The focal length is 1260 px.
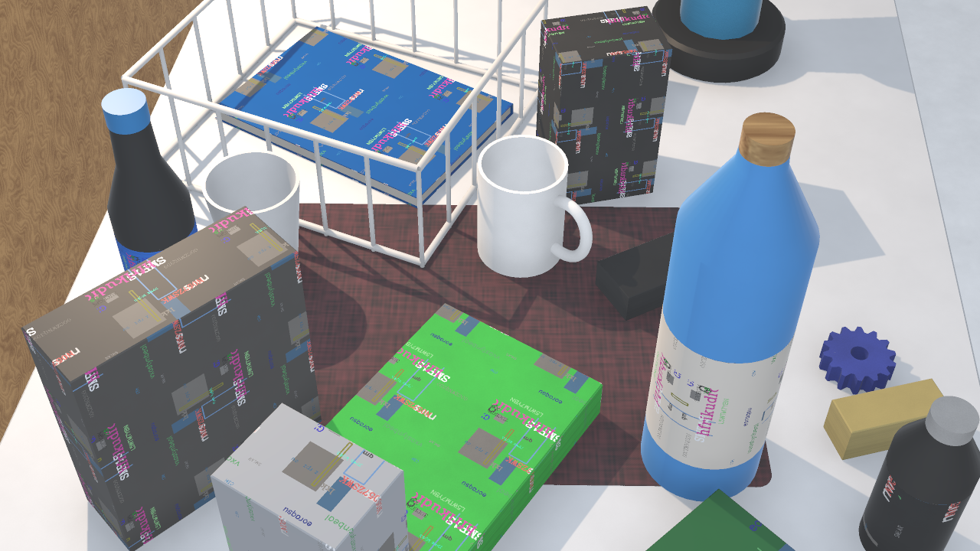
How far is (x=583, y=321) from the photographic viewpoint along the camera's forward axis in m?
1.04

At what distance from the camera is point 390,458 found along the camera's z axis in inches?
35.24

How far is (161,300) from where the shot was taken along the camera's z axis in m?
0.79

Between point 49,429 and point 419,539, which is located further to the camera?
point 49,429

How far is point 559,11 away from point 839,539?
0.68 meters

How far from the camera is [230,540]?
2.561 ft

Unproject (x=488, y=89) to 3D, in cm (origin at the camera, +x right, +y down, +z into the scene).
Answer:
(-0.2, -18.5, 125.2)

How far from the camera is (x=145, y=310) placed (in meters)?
0.79

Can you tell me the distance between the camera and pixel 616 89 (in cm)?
104.9

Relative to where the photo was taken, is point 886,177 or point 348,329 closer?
point 348,329

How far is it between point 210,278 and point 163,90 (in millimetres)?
318

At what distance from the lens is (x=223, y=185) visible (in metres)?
1.03

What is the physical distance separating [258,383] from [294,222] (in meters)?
0.18

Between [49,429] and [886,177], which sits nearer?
[49,429]

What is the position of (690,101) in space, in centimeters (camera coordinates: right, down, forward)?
(19.8, -17.2, 124.3)

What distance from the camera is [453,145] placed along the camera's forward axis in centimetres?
117.2

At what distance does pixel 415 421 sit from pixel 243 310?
0.17 meters
